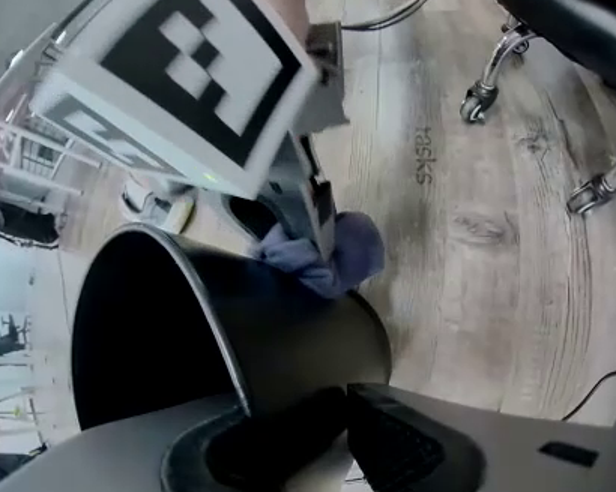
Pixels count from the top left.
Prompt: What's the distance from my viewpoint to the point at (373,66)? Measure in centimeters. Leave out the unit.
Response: 38.7

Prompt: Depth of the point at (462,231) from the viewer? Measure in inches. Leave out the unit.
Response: 10.0

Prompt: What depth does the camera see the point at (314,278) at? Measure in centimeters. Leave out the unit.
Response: 15.3

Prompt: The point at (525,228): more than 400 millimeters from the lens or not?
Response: No

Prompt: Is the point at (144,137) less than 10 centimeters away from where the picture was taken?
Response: Yes

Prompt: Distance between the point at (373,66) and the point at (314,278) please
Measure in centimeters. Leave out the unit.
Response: 46.6

